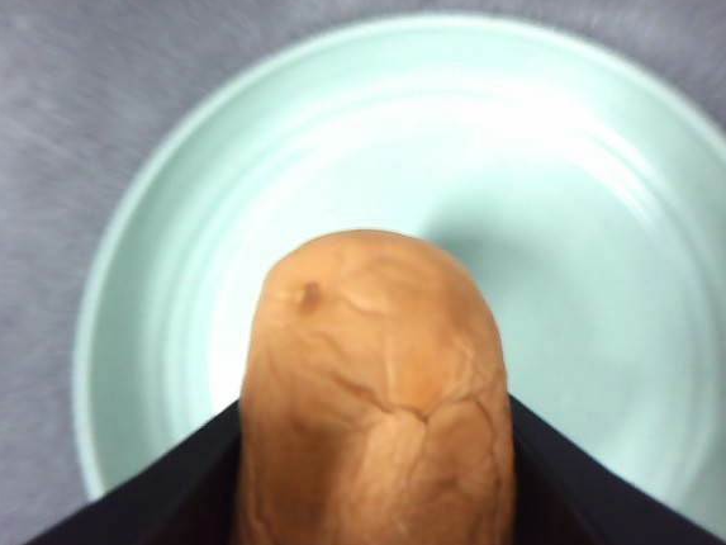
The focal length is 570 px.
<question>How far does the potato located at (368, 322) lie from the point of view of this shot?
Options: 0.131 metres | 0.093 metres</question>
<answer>0.093 metres</answer>
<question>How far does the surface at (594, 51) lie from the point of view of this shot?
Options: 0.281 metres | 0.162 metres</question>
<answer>0.162 metres</answer>
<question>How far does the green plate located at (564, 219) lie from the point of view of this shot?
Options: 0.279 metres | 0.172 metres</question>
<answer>0.172 metres</answer>
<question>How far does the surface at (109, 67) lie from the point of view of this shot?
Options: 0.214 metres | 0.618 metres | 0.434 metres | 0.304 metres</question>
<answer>0.214 metres</answer>
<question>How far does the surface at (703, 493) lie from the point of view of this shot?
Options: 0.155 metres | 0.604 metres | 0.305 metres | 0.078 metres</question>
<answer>0.155 metres</answer>
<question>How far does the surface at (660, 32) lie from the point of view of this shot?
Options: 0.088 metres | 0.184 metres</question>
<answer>0.184 metres</answer>
